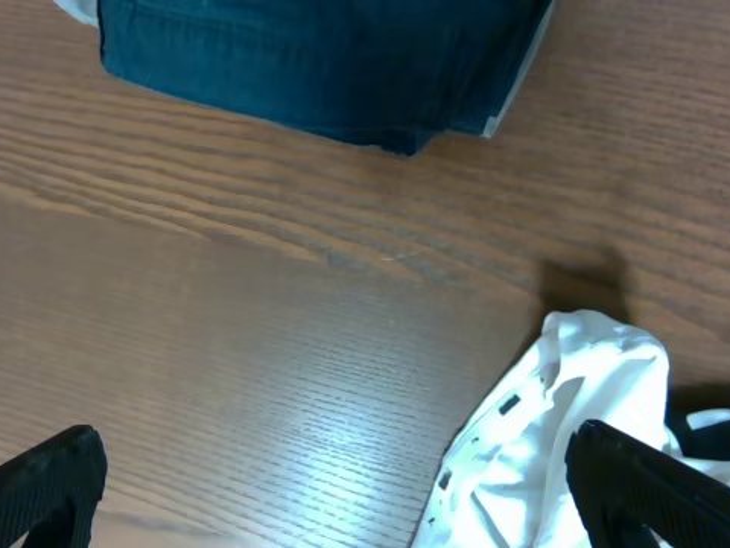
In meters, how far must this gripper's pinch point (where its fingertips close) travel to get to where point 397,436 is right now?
0.21

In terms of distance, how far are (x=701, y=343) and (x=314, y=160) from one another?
0.24 m

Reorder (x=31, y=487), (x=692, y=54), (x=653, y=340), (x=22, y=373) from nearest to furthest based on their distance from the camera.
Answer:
(x=31, y=487) → (x=653, y=340) → (x=692, y=54) → (x=22, y=373)

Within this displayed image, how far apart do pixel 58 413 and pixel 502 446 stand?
287 millimetres

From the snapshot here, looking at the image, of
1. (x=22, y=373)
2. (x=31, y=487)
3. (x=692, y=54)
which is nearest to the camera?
(x=31, y=487)

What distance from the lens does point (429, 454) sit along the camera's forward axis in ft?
0.97

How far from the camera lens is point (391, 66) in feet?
0.74

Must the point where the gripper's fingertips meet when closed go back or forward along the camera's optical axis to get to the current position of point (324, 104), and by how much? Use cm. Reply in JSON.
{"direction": "forward", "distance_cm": 14.4}

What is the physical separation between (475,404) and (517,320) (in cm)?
5.5

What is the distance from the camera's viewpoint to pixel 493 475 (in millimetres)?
287

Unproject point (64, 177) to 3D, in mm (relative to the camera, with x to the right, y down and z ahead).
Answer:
(-201, -65, 317)

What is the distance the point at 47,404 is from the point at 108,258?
109 millimetres

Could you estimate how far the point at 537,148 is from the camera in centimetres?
28.7

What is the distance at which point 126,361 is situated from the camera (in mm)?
314

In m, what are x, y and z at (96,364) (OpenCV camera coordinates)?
(-0.178, 0.060, 0.316)

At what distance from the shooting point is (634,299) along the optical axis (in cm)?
28.3

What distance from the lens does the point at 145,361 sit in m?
0.31

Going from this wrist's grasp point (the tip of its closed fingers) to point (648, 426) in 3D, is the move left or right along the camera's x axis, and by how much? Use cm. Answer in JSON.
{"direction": "right", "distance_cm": 13.6}

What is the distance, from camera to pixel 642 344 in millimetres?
229

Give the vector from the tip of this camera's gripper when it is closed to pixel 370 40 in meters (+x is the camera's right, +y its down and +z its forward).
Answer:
(0.009, -0.146, 0.143)

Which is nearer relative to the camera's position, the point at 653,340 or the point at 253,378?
the point at 653,340

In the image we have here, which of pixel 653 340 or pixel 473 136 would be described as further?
pixel 473 136

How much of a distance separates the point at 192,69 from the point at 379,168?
0.381 ft

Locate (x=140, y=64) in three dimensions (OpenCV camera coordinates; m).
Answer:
(-0.121, -0.112, 0.257)

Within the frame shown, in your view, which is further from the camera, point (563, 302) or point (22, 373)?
point (22, 373)

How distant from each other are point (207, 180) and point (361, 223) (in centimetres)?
10.2

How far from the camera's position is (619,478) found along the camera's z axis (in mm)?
81
